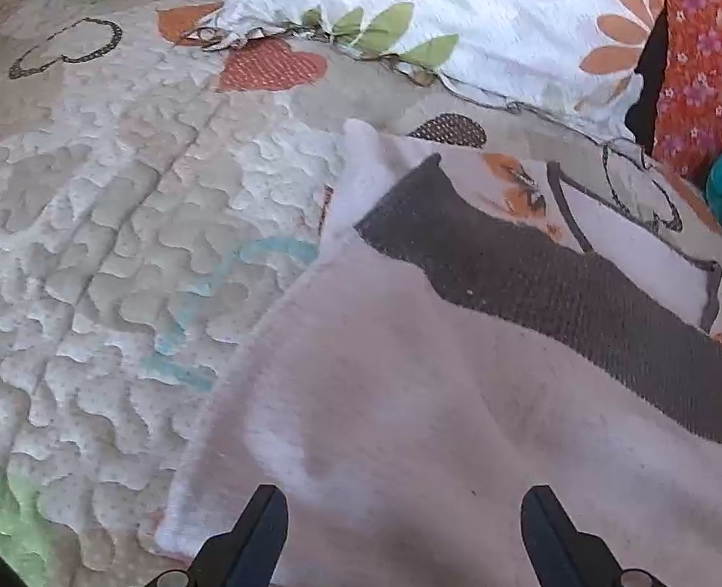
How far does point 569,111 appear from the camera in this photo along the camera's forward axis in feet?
1.216

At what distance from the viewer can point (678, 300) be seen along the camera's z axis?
269 millimetres

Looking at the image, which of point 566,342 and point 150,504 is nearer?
point 150,504

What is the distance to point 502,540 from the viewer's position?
139mm

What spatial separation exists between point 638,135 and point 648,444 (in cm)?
44.1

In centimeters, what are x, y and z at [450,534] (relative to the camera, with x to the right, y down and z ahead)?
(3.1, 8.4, 13.6)

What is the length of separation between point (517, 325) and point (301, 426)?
0.357 ft

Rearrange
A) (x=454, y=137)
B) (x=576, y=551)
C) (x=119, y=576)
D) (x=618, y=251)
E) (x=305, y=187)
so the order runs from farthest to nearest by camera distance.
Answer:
(x=454, y=137), (x=618, y=251), (x=305, y=187), (x=119, y=576), (x=576, y=551)

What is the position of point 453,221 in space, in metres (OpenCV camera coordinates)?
(0.048, -0.039, 0.227)

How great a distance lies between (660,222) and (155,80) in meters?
0.433

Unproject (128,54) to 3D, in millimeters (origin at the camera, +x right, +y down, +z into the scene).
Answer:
(-196, -209, 296)

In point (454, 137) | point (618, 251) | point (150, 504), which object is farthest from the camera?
point (454, 137)

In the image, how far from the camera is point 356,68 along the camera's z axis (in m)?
0.339

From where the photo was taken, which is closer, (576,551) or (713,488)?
(576,551)

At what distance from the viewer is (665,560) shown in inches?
5.60

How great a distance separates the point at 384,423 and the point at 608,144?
37.7 cm

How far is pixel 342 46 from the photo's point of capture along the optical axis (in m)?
0.349

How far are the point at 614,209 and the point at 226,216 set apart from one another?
0.966 feet

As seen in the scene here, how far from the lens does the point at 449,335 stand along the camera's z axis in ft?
0.600

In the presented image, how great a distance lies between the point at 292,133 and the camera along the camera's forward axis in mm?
280

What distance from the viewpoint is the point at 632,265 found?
0.925ft

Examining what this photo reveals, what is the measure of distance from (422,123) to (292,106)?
9.7 centimetres

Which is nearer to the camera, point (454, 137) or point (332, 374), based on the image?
point (332, 374)
